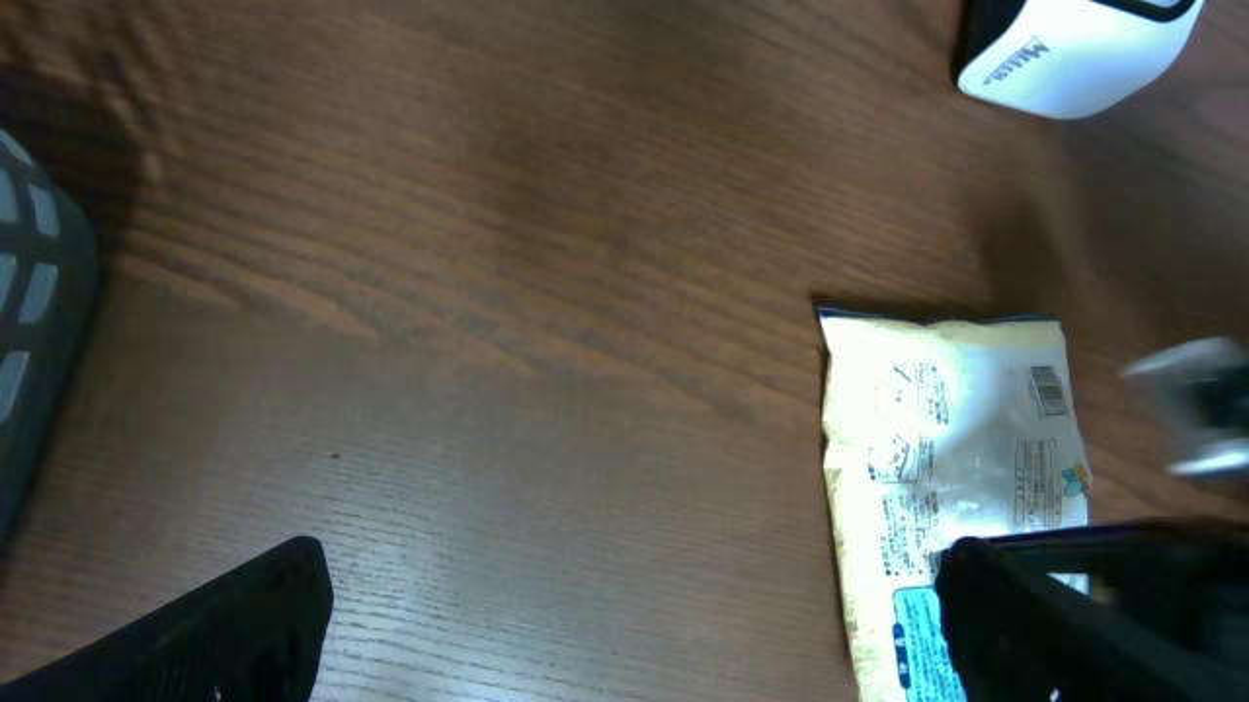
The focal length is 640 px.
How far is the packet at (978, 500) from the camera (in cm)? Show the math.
Real span ≈ 11.9 cm
Opposite edges: (831, 506), (1084, 497)
Apparent span = sqrt((1084 - 831)^2 + (506 - 497)^2) = 253 px
Distance from the camera = focal length * real span / apparent span = 640 * 11.9 / 253 = 30.1 cm
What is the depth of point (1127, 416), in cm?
36.5
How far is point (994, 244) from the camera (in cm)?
34.8
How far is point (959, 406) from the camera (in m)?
0.298
